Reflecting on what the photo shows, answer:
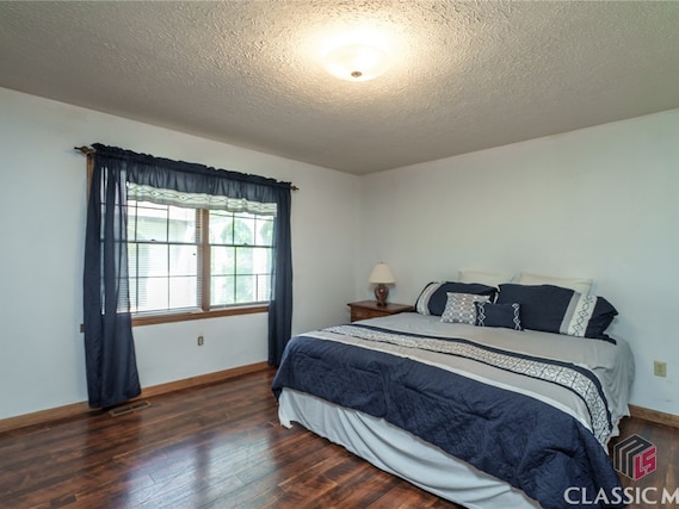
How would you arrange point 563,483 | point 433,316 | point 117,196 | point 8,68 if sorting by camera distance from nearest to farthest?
point 563,483 → point 8,68 → point 117,196 → point 433,316

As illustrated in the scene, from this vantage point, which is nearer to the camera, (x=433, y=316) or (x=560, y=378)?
(x=560, y=378)

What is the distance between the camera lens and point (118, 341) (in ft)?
9.55

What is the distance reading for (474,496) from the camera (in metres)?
1.78

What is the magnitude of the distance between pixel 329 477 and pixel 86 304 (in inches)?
86.7

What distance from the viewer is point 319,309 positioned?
4.62 metres

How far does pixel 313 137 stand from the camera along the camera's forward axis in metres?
3.47

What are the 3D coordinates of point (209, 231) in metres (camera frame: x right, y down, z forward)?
(-1.31, -0.23, 3.62)

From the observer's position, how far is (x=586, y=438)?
1495mm

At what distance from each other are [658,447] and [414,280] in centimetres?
254

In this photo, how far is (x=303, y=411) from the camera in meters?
2.61

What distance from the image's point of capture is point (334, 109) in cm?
280

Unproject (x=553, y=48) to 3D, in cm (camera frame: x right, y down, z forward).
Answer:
(115, -112, 200)

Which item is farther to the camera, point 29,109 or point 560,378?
point 29,109

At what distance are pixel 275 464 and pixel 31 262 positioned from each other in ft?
7.44

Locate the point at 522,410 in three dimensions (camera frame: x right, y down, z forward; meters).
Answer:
(0.80, 0.69, 1.63)

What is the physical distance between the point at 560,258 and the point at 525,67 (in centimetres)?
189

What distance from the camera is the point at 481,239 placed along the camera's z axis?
3.90 meters

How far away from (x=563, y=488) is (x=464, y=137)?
287 cm

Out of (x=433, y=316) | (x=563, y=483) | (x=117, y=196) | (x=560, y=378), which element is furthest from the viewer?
(x=433, y=316)

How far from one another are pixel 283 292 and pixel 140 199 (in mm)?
1699

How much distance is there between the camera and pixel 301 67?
218 cm

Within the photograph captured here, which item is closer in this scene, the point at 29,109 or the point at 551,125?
the point at 29,109
